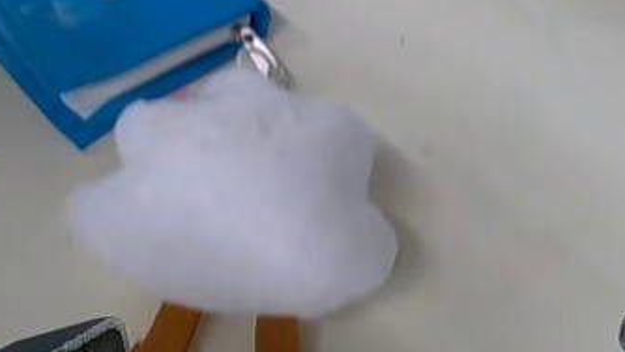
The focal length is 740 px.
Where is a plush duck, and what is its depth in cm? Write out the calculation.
Pixel: (236, 210)
Opposite edges: (105, 177), (336, 310)
Apparent size = sqrt((336 - 105)**2 + (310 - 177)**2) = 267 px
Physical size ~ 7.8 cm
Distance = focal length * physical size / apparent size = 740 * 7.8 / 267 = 21.6 cm
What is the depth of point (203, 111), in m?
0.209
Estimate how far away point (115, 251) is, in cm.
21.2
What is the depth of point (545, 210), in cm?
24.4
